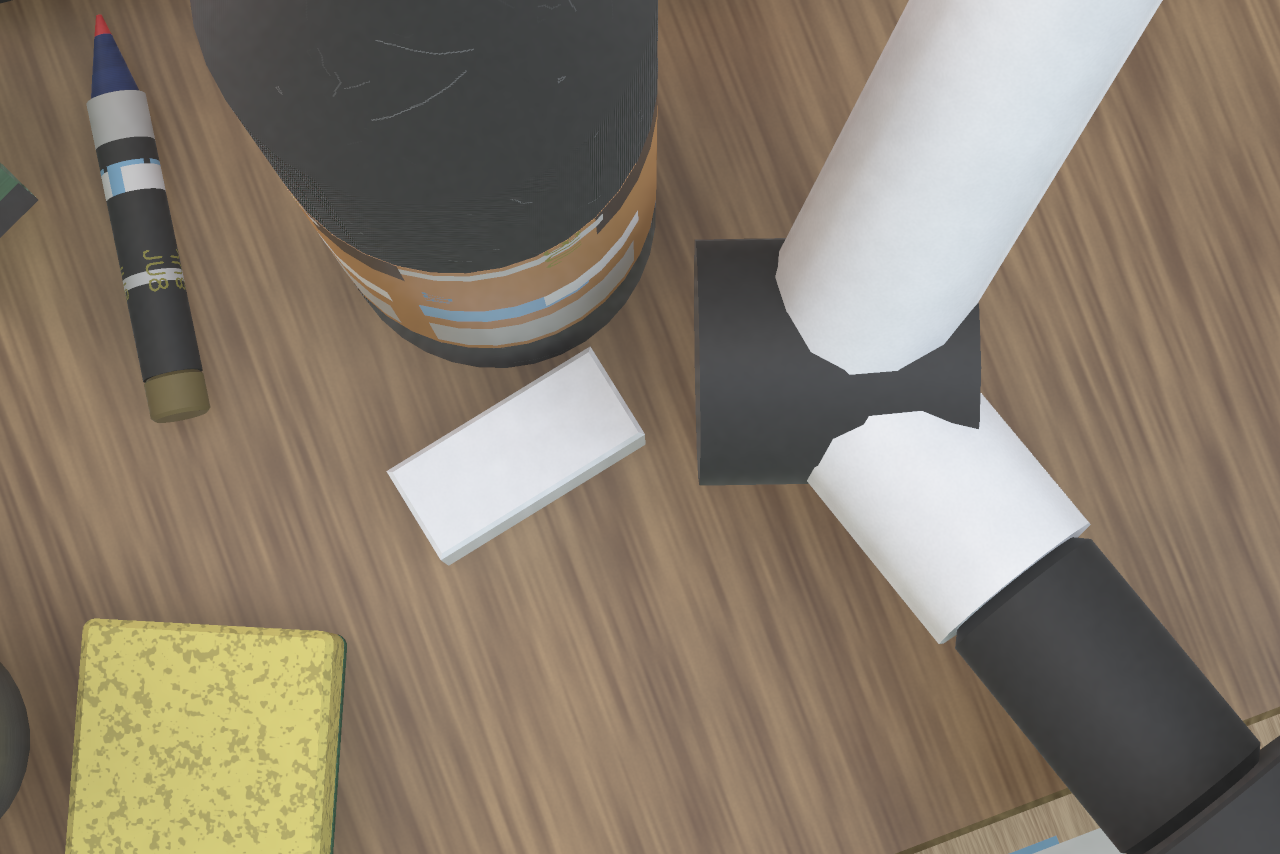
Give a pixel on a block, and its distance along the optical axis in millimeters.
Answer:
[517,456], 672 millimeters

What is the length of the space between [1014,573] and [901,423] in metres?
0.043

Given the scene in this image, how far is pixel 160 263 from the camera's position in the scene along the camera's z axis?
69.2 cm

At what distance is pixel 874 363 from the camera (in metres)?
0.590

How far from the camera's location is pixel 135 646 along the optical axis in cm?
66.3

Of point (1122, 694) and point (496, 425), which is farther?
point (496, 425)

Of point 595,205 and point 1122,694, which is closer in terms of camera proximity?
point 595,205

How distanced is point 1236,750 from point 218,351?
296 mm

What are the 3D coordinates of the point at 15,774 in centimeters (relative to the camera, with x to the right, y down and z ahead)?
(-16.2, 9.0, 66.5)

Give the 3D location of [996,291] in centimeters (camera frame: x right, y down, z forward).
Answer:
(9.8, -3.7, 70.6)

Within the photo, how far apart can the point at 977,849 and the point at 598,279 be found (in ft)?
2.783

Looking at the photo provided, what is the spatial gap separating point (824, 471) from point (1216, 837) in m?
0.124

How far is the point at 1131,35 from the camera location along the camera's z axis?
52.4 centimetres

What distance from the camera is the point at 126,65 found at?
704 mm

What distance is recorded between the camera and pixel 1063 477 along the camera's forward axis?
70.0 cm

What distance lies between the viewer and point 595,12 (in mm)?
459

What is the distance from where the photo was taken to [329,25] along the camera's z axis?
0.438 meters

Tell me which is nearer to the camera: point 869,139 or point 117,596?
point 869,139
